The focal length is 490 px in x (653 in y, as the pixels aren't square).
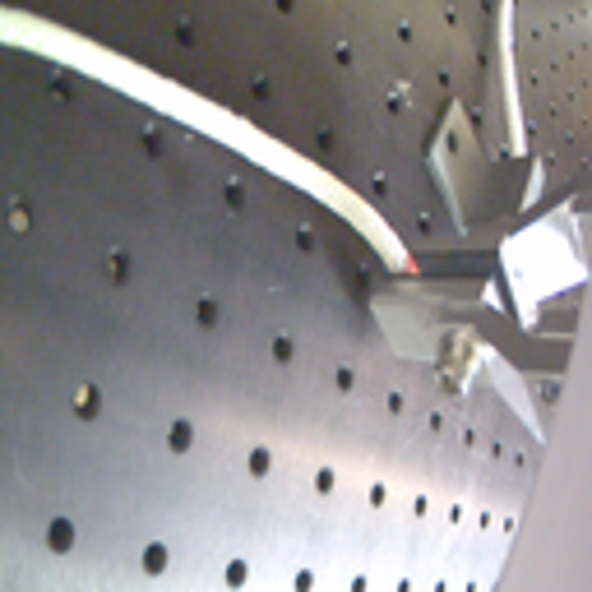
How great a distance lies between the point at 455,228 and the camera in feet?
0.600

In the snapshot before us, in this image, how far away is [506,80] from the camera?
209 millimetres

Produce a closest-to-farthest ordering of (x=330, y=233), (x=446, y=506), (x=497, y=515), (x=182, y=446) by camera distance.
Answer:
(x=182, y=446)
(x=330, y=233)
(x=446, y=506)
(x=497, y=515)

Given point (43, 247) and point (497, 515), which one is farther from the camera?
point (497, 515)

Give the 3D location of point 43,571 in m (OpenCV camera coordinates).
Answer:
(-0.057, 0.047, 0.095)

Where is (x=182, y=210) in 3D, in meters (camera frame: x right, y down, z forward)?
(-0.027, -0.016, 0.118)

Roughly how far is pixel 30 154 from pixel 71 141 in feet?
0.033

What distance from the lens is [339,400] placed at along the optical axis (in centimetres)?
14.7

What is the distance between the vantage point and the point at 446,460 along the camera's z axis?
0.585 ft

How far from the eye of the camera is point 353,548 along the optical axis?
5.89 inches

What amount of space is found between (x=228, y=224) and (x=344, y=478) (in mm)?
69

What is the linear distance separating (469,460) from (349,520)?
6.8cm

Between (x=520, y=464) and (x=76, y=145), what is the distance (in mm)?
216

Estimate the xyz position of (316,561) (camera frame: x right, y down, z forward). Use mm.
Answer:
(8, 62, 141)

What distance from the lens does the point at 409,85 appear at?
0.169 metres

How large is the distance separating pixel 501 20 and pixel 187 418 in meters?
0.198

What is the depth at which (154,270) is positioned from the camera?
0.372ft

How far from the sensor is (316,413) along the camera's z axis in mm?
141

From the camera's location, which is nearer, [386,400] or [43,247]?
[43,247]

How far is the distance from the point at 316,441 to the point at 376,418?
25 mm

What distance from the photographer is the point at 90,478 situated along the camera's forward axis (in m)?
0.103

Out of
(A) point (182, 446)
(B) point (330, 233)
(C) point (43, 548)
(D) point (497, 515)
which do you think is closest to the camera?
(C) point (43, 548)

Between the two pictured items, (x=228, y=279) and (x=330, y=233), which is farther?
(x=330, y=233)
